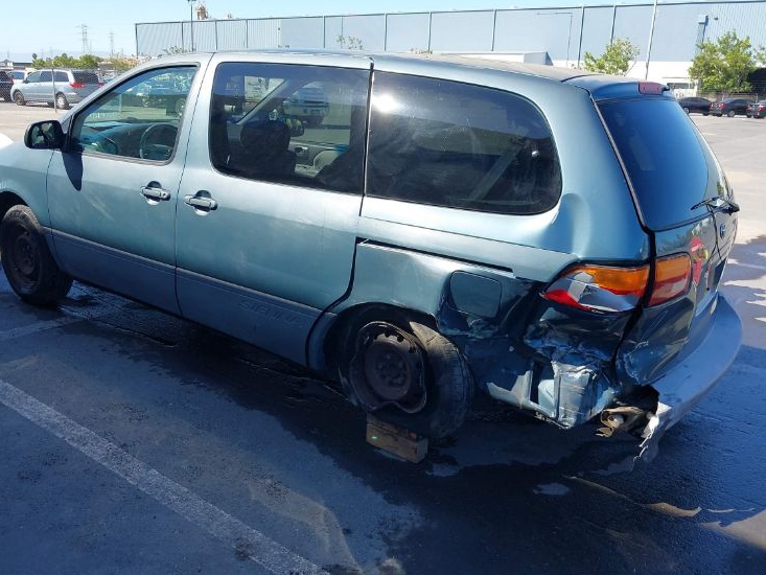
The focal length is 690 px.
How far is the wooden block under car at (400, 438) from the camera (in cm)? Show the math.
Endpoints: (365, 429), (427, 454)
Real size ≈ 33.6 cm
Size in the image = sqrt((427 - 365)^2 + (454 - 429)^2) = 67 px
Distance = focal length * real size / size in the image = 690 * 33.6 / 67 = 346.0 cm
